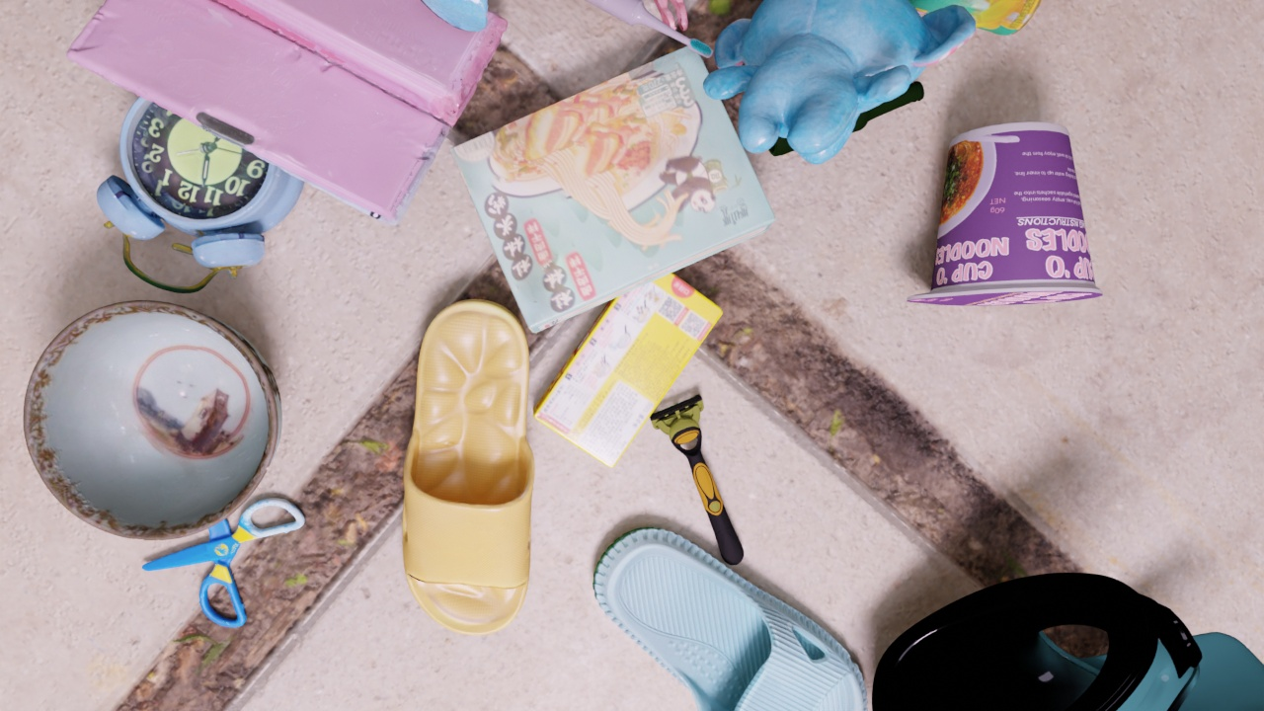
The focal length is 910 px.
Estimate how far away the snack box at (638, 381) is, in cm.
69.9
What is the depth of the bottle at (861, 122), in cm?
68.5
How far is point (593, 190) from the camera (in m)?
0.64
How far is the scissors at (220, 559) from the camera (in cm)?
69.3
